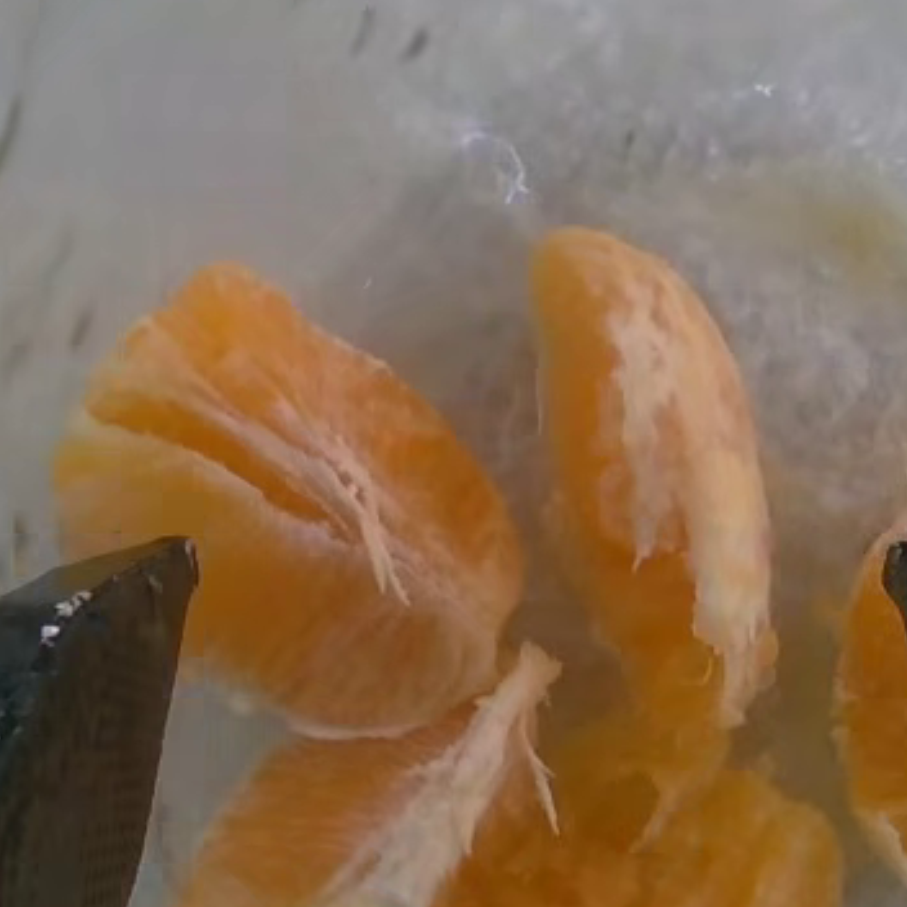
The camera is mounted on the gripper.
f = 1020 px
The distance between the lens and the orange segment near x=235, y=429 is 10 cm.
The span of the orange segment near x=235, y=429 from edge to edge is 5 cm.
